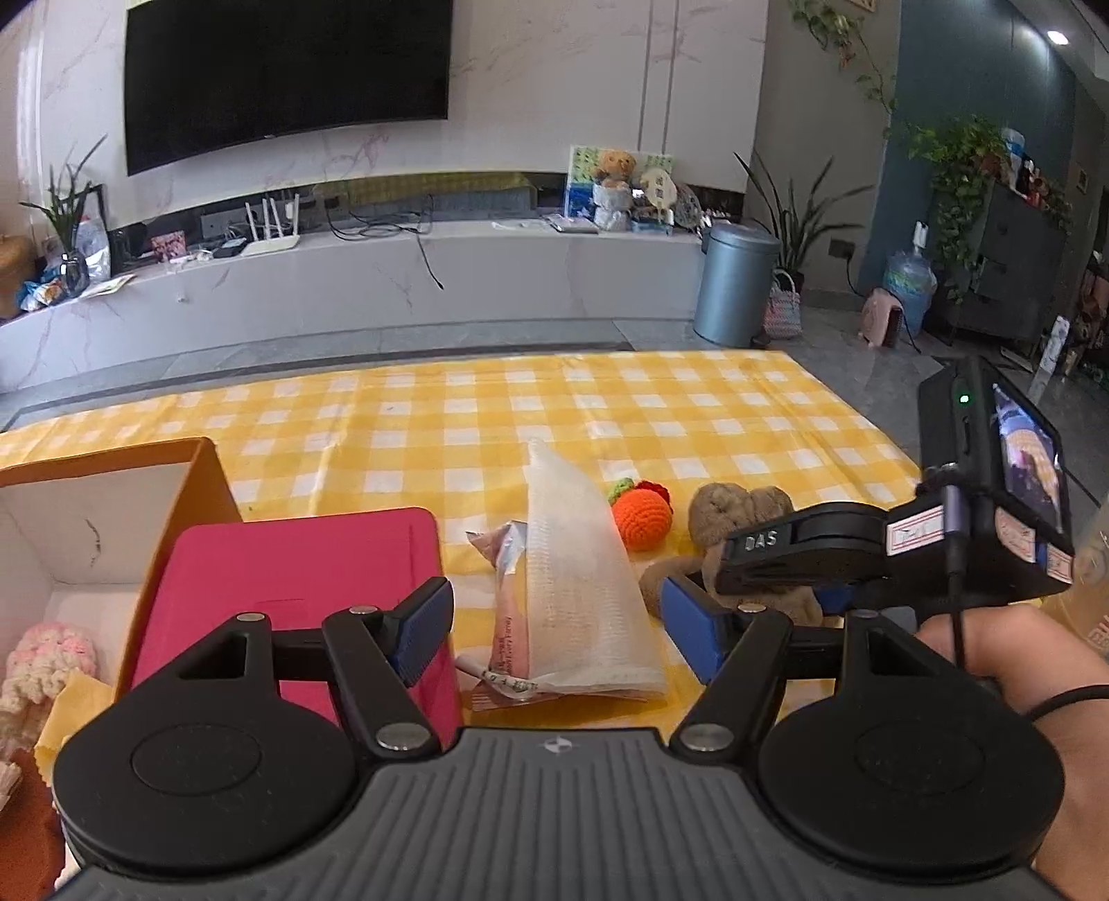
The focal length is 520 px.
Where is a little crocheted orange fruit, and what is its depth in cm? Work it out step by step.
Pixel: (641, 511)
Edges: (633, 488), (654, 547)
Apparent span = sqrt((654 - 633)**2 + (547 - 488)**2) = 63 px
Actual span ~ 4.1 cm
Distance = focal length * actual span / apparent span = 520 * 4.1 / 63 = 33.8 cm
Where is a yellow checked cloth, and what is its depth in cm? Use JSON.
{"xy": [437, 436], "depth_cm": 42.4}
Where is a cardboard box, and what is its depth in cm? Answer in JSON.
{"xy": [113, 555], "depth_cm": 24.5}
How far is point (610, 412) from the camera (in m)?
0.473
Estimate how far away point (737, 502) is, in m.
0.310
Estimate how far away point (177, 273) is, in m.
1.232
